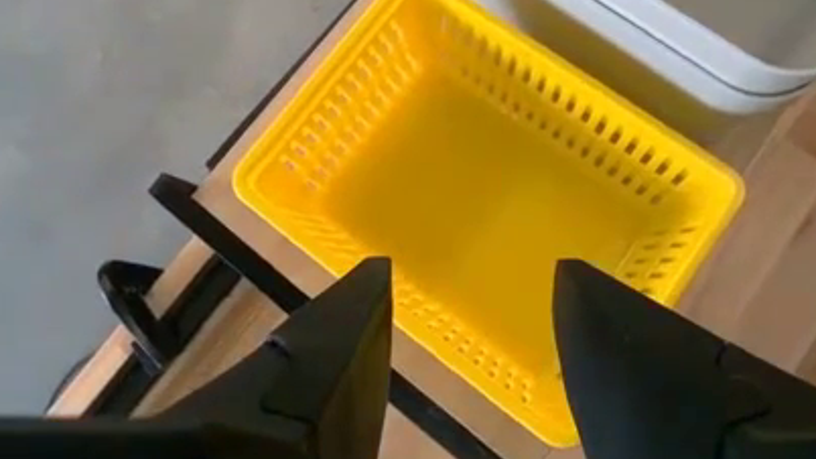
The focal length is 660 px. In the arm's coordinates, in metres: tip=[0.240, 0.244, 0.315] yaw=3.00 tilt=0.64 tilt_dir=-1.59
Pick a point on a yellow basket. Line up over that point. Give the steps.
Yellow basket: pixel (453, 159)
Where the gripper would land: (490, 340)
Gap right in the picture ≈ -0.015 m
Gap up in the picture ≈ 0.081 m
Picture right, in the arm's axes = (cos(yaw), sin(yaw)) = (cos(3.00), sin(3.00)) = (-0.990, 0.141)
Picture up, in the arm's axes = (-sin(yaw), cos(yaw)) = (-0.141, -0.990)
Move = gap right * picture right + gap up * picture up = -0.015 * (-0.990, 0.141) + 0.081 * (-0.141, -0.990) = (0.003, -0.082) m
Goal = tip + move = (0.240, 0.244) + (0.003, -0.082) = (0.243, 0.162) m
Length of the move = sqrt(0.003^2 + (-0.082)^2) = 0.082 m
Lined up to begin with (within 0.02 m)? 0.082 >= 0.02, so no
